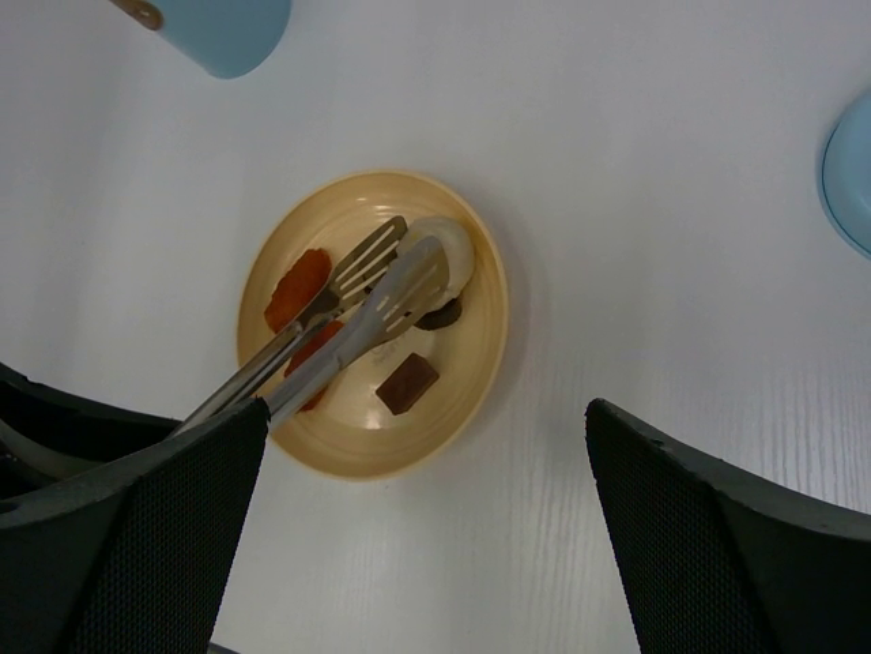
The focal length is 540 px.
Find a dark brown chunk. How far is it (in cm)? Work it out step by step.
Pixel: (415, 375)
Opposite edges: (387, 404), (427, 363)
Span in the image = sqrt((427 - 387)^2 + (404 - 363)^2) = 57 px
Real span ≈ 3.5 cm
Distance from the camera = focal length * real span / span in the image = 540 * 3.5 / 57 = 33.2 cm
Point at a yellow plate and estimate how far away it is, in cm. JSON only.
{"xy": [351, 439], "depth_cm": 34.8}
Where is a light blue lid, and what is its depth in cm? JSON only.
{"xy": [845, 176], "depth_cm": 25.2}
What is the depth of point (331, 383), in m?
0.36
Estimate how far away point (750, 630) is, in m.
0.07
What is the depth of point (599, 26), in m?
0.33
